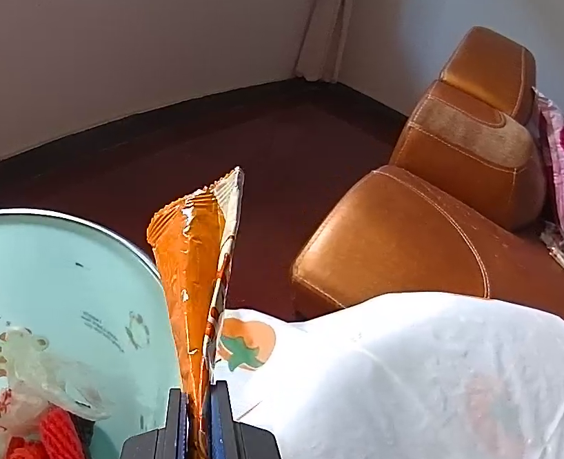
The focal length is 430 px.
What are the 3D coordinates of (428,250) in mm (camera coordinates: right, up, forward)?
(292, -33, 811)

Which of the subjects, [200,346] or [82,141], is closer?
[200,346]

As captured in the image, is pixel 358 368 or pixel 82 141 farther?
pixel 82 141

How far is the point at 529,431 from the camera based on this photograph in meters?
0.22

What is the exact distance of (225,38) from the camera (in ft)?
5.71

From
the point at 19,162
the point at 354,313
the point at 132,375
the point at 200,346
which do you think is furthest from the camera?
the point at 19,162

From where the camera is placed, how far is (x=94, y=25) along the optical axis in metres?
1.14

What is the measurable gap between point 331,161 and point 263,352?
5.164 feet

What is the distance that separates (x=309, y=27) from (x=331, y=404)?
2414 mm

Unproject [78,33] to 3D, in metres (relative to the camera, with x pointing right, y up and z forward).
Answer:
(-0.578, 0.627, 1.103)

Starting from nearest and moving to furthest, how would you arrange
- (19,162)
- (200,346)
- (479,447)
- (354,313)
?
(200,346), (479,447), (354,313), (19,162)

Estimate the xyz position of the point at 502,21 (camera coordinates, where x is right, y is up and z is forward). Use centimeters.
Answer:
(130.4, 119.8, 198.5)

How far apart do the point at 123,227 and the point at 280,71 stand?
1476 mm

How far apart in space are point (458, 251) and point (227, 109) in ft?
4.78

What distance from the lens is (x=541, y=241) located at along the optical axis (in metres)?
1.08

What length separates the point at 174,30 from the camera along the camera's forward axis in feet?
4.78

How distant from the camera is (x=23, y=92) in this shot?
103.8 centimetres

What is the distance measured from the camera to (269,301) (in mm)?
1161

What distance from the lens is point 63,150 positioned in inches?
50.23

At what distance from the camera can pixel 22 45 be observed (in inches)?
37.43

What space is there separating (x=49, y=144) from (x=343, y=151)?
4.542 ft

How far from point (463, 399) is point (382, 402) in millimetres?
63

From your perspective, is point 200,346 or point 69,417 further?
point 69,417
